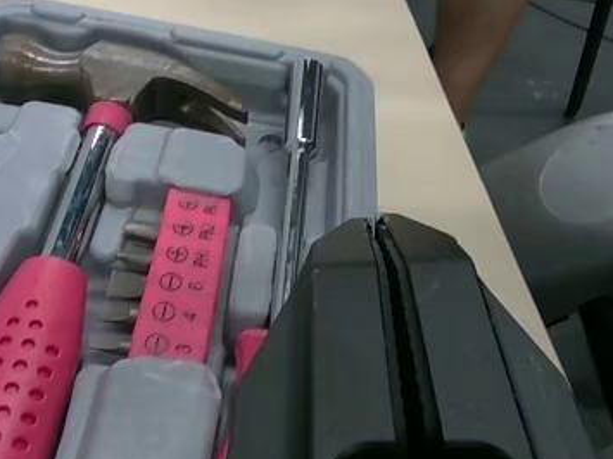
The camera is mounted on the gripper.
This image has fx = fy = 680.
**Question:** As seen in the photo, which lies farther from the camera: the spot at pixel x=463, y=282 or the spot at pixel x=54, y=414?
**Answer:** the spot at pixel x=54, y=414

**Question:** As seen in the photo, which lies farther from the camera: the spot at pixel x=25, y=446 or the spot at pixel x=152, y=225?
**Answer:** the spot at pixel x=152, y=225

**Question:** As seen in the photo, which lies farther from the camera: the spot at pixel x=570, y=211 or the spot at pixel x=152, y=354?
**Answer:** the spot at pixel x=570, y=211

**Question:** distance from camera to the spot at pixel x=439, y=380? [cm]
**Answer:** 6.3 cm

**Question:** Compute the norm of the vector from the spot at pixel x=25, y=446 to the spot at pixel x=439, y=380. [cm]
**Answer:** 9.1 cm

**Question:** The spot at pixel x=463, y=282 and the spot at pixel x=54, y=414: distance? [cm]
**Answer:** 9.1 cm

